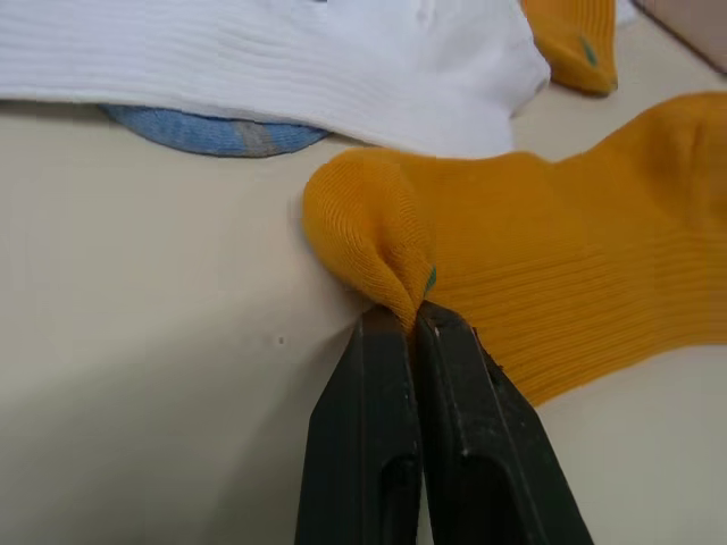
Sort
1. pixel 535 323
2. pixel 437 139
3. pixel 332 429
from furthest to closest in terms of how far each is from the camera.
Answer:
1. pixel 437 139
2. pixel 535 323
3. pixel 332 429

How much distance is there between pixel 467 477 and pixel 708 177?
0.521 ft

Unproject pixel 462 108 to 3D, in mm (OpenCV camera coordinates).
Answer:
(38, -60, 165)

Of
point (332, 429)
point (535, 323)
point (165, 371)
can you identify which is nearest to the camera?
point (332, 429)

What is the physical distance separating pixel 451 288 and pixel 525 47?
0.389ft

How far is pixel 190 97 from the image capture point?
11.3cm

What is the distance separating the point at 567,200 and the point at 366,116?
0.071 metres

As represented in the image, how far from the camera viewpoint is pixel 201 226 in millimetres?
106

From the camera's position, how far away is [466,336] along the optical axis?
76 millimetres

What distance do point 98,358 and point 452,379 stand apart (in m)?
0.068

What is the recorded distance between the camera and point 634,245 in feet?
0.469

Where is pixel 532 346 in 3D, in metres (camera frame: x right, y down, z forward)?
(0.042, 0.019, 0.110)

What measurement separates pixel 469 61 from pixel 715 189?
9.9 cm

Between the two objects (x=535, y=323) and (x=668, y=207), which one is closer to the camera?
(x=535, y=323)

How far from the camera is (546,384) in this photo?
4.22 inches

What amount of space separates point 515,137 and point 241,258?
128mm

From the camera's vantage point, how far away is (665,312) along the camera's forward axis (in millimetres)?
135

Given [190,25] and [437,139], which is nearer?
[190,25]

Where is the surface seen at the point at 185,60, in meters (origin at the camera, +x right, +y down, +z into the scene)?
(-0.045, -0.055, 0.115)

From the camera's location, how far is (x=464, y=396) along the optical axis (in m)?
0.064

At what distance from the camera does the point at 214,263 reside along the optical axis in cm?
10.2

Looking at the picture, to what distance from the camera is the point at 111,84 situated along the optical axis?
0.104 meters
